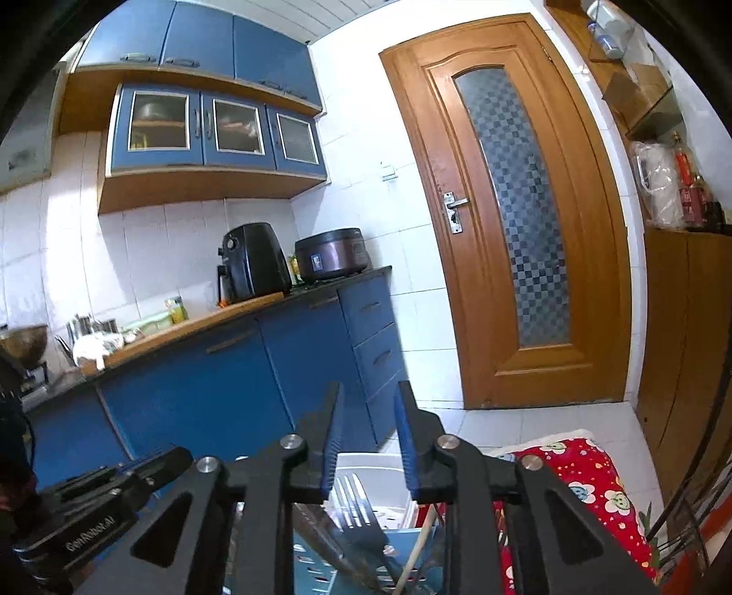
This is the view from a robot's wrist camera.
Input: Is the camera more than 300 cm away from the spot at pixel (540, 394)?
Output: No
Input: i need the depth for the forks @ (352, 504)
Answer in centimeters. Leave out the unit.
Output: 13.4
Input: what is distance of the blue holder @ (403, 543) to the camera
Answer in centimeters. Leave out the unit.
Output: 12.5
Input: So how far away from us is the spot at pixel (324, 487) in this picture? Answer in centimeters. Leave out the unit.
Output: 6.7
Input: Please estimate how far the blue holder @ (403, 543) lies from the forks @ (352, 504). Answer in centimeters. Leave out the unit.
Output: 4.0
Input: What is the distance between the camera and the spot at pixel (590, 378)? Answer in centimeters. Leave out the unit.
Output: 96.3
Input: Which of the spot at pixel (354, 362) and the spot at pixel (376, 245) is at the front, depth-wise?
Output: spot at pixel (354, 362)
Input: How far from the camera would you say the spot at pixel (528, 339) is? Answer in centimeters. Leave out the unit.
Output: 109.5
